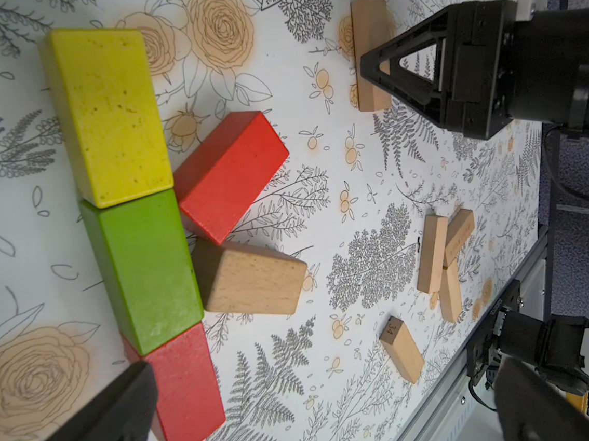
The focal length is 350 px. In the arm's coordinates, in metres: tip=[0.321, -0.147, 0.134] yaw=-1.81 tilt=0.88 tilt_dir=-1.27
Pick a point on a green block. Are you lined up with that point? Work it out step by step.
Green block: pixel (136, 230)
Spot straight below the gripper: (181, 292)
Offset right in the picture ≈ -0.018 m
Offset up in the picture ≈ 0.028 m
Picture right, in the arm's axes = (cos(yaw), sin(yaw)) = (cos(-1.81), sin(-1.81)) = (-0.237, -0.972)
Picture up, in the arm's axes = (-sin(yaw), cos(yaw)) = (0.972, -0.237)
Move = offset right * picture right + offset up * picture up = -0.018 * (-0.237, -0.972) + 0.028 * (0.972, -0.237) = (0.031, 0.011) m
Goal = tip + move = (0.321, -0.147) + (0.031, 0.011) = (0.352, -0.136) m
Distance to move = sqrt(0.031^2 + 0.011^2) = 0.033 m
Lined up (within 0.02 m)? 0.033 >= 0.02, so no
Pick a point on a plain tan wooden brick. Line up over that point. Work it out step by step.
Plain tan wooden brick: pixel (251, 278)
Spot straight below the gripper: (181, 292)
Offset right in the picture ≈ 0.036 m
Offset up in the picture ≈ -0.004 m
Picture right, in the arm's axes = (cos(yaw), sin(yaw)) = (cos(-1.81), sin(-1.81)) = (-0.237, -0.972)
Picture up, in the arm's axes = (-sin(yaw), cos(yaw)) = (0.972, -0.237)
Move = offset right * picture right + offset up * picture up = 0.036 * (-0.237, -0.972) + (-0.004) * (0.972, -0.237) = (-0.012, -0.034) m
Goal = tip + move = (0.321, -0.147) + (-0.012, -0.034) = (0.309, -0.181) m
Distance to move = sqrt((-0.012)^2 + (-0.034)^2) = 0.036 m
Lined up before the move (within 0.02 m)? 0.036 >= 0.02, so no
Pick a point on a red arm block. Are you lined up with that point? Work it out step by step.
Red arm block: pixel (237, 159)
Spot straight below the gripper: (181, 292)
Offset right in the picture ≈ 0.027 m
Offset up in the picture ≈ 0.054 m
Picture right, in the arm's axes = (cos(yaw), sin(yaw)) = (cos(-1.81), sin(-1.81)) = (-0.237, -0.972)
Picture up, in the arm's axes = (-sin(yaw), cos(yaw)) = (0.972, -0.237)
Move = offset right * picture right + offset up * picture up = 0.027 * (-0.237, -0.972) + 0.054 * (0.972, -0.237) = (0.046, -0.039) m
Goal = tip + move = (0.321, -0.147) + (0.046, -0.039) = (0.367, -0.186) m
Distance to move = sqrt(0.046^2 + (-0.039)^2) = 0.060 m
Lined up (within 0.02 m)? 0.060 >= 0.02, so no
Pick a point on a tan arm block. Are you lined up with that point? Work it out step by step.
Tan arm block: pixel (462, 224)
Spot straight below the gripper: (181, 292)
Offset right in the picture ≈ 0.335 m
Offset up in the picture ≈ -0.019 m, after correcting for the viewing angle (in raw pixels, the point is above the landing spot)
Picture right, in the arm's axes = (cos(yaw), sin(yaw)) = (cos(-1.81), sin(-1.81)) = (-0.237, -0.972)
Picture up, in the arm's axes = (-sin(yaw), cos(yaw)) = (0.972, -0.237)
Move = offset right * picture right + offset up * picture up = 0.335 * (-0.237, -0.972) + (-0.019) * (0.972, -0.237) = (-0.098, -0.321) m
Goal = tip + move = (0.321, -0.147) + (-0.098, -0.321) = (0.223, -0.468) m
Distance to move = sqrt((-0.098)^2 + (-0.321)^2) = 0.336 m
Lined up (within 0.02 m)? 0.336 >= 0.02, so no
